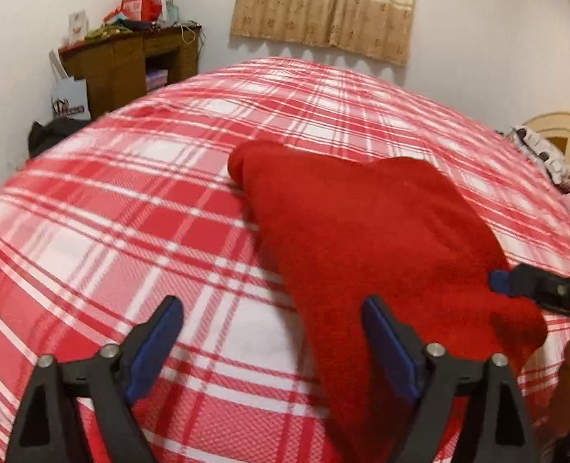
Is the spot at 385,133 nearer to the point the photo was taken from than the spot at 156,238?
[A] No
[B] Yes
=> A
Out of the spot at 433,345 and the spot at 306,430, which is closer in?
[A] the spot at 306,430
[B] the spot at 433,345
=> B
Tell me the distance between the spot at 433,345 and the spot at 385,133.
[A] 16.3 inches
[B] 9.0 inches
=> A
So is the spot at 446,94 further from the camera than 150 inches, would you say?
[A] No
[B] Yes
=> A
For this image, is the camera closer to the spot at 402,108 or not, when compared with the spot at 382,256?
[A] Yes
[B] No
=> B
